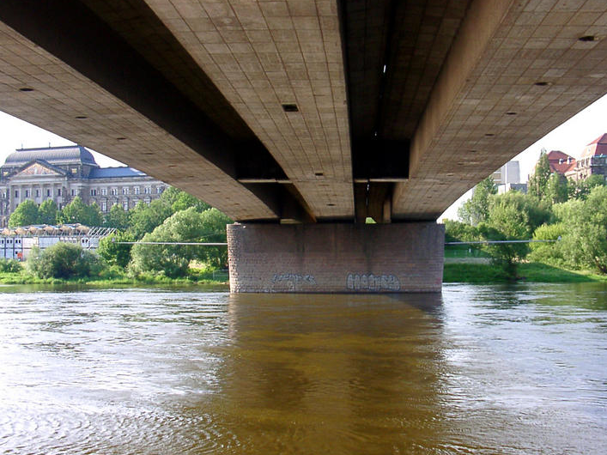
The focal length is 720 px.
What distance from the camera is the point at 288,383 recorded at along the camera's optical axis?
14.0 meters

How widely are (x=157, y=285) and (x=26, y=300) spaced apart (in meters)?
21.0

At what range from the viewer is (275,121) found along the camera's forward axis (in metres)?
17.4

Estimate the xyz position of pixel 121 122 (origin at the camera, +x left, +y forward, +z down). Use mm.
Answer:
(4271, 16977, -2468)

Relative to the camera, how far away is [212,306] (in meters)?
33.3

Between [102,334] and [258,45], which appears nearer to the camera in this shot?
[258,45]

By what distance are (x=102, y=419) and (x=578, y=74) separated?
10055 mm

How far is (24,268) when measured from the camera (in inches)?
2997

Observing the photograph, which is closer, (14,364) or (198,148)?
(14,364)

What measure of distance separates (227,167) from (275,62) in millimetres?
11536

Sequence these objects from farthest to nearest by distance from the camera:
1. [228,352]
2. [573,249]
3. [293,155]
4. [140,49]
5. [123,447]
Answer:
1. [573,249]
2. [293,155]
3. [228,352]
4. [140,49]
5. [123,447]

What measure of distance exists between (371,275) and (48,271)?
3932 centimetres

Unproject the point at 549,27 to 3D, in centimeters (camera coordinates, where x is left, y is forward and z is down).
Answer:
(-358, 1047, -290)

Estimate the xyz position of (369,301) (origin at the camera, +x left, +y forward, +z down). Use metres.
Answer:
(-3.10, 33.84, 3.48)

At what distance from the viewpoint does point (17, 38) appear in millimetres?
10991

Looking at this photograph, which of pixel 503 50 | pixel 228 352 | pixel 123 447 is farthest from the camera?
pixel 228 352

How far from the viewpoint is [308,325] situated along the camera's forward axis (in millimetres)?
24435

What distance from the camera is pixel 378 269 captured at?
128ft

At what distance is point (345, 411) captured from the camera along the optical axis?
11562 millimetres

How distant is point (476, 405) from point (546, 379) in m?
3.13

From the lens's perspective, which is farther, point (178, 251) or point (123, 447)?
point (178, 251)

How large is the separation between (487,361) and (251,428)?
7.90 meters

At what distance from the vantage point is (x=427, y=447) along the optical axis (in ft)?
30.9
